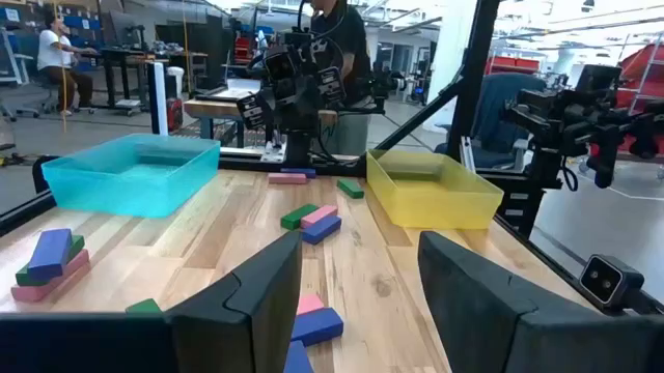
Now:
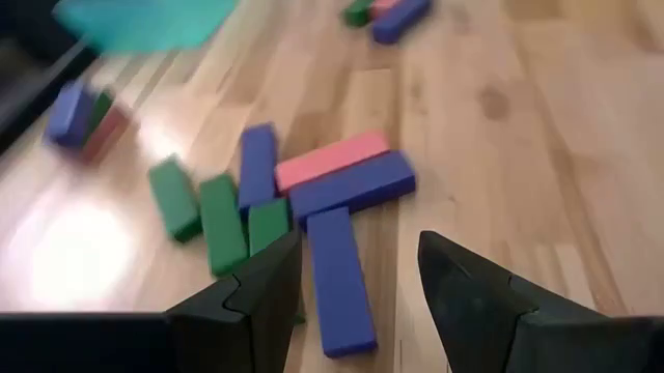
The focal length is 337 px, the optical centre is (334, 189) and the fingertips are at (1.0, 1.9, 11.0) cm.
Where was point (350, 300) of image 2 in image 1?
out of view
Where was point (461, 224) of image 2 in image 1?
[371, 356]
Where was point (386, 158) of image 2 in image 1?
[324, 311]
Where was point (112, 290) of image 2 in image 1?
out of view
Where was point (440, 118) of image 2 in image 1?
[351, 293]
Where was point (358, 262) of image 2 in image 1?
out of view
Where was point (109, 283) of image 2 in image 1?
out of view
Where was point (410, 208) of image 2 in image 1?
[339, 346]
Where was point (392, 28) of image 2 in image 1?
[317, 235]
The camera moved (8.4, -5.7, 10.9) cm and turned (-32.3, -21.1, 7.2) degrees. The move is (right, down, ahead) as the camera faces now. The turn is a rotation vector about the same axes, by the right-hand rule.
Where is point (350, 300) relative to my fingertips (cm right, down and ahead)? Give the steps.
In image 1: out of view, so can't triangulate
Estimated depth ≈ 16.3 cm
Right of the camera = (x − centre x) × depth ÷ focal length = (350 − 334) × 16.3 ÷ 337 = 0.8 cm
Down from the camera = (y − centre y) × depth ÷ focal length = (300 − 189) × 16.3 ÷ 337 = 5.4 cm
From the fingertips = (right, down, depth) − fingertips = (0.8, 5.4, 16.3) − (1.0, 1.9, 11.0) = (-0.2, 3.5, 5.3) cm
Between the fingers? no
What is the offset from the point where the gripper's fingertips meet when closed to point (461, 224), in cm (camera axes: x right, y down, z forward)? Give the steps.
In image 1: (371, 356)
Lens distortion: small
With the camera's turn undone = (371, 356) rotated by (32.3, 21.1, -7.2) degrees = (510, 145)
Parallax in y = 145 − 224 = -79 px
Pixels from centre = 145 − 189 = -44 px
Depth = (focal length × move down − pixels from centre × move ahead) ÷ parallax = (337 × (-5.7) − (-44) × 10.9) ÷ (-79) = (-1920.9 − (-479.6)) ÷ (-79) = -1441.3 ÷ (-79) = 18.2 cm
Right of the camera = (x − centre x) × depth ÷ focal length = (461 − 334) × 18.2 ÷ 337 = 6.9 cm
Down from the camera = (y − centre y) × depth ÷ focal length = (224 − 189) × 18.2 ÷ 337 = 1.9 cm
From the fingertips = (right, down, depth) − fingertips = (6.9, 1.9, 18.2) − (1.0, 1.9, 11.0) = (5.9, 0.0, 7.2) cm
Between the fingers? no
